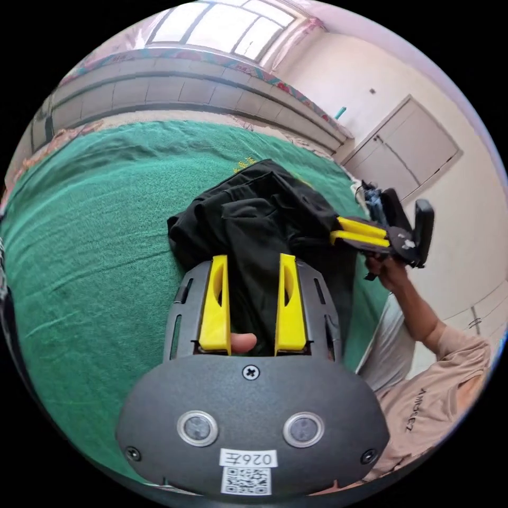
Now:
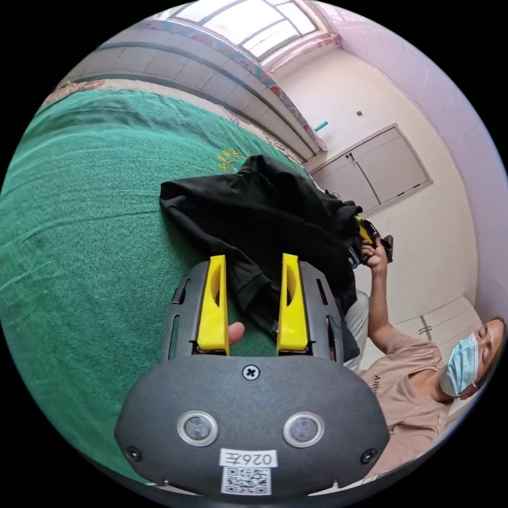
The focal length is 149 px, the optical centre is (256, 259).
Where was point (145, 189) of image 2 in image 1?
[154, 228]
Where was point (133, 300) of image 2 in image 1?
[151, 345]
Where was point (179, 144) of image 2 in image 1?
[187, 168]
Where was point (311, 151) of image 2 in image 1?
[338, 140]
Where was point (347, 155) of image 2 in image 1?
[375, 138]
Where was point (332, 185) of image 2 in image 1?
[367, 173]
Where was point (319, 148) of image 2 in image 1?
[345, 137]
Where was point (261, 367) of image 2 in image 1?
on the gripper
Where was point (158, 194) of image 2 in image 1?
[167, 232]
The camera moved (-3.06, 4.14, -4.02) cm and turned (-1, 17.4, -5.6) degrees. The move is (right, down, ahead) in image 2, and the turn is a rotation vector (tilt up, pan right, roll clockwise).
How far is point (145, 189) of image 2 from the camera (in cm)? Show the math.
Same point in image 1: (154, 228)
Lens distortion: too large to triangulate
Depth ≈ 18.2 cm
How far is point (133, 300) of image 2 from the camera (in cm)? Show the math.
Same point in image 1: (151, 345)
Lens distortion: too large to triangulate
Depth ≈ 13.4 cm
